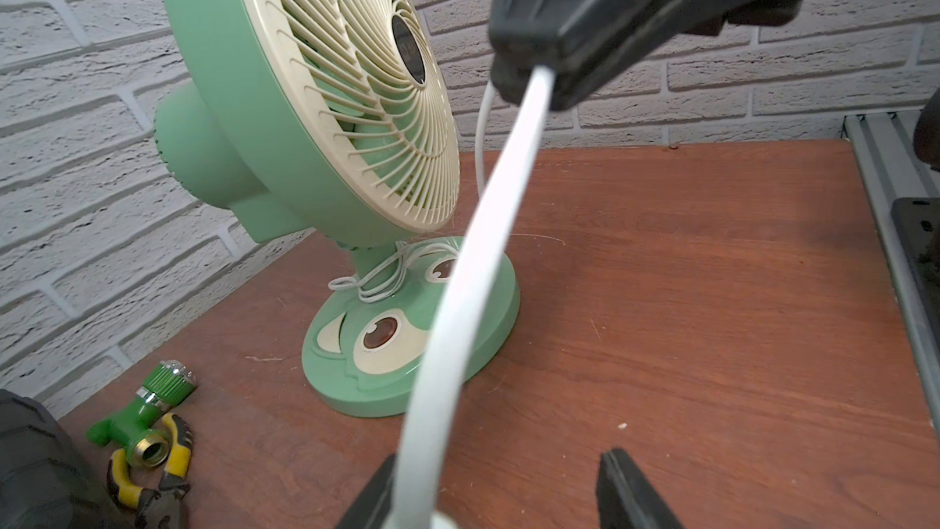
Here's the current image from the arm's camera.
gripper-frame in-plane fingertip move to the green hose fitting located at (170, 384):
Left: 31.8cm, then down: 19.1cm.
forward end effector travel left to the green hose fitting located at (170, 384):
20.5cm.
